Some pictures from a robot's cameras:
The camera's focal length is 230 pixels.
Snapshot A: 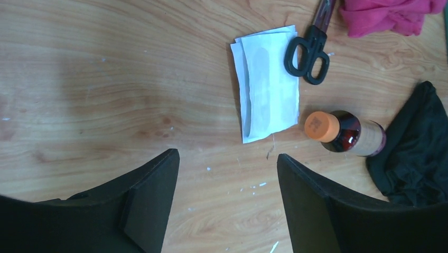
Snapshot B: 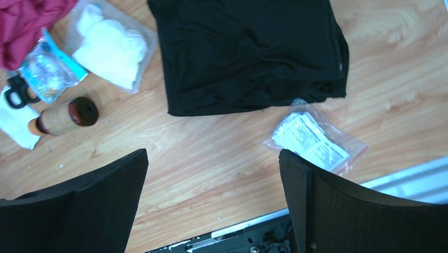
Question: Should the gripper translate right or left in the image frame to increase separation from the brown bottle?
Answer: right

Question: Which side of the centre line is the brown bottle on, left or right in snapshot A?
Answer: right

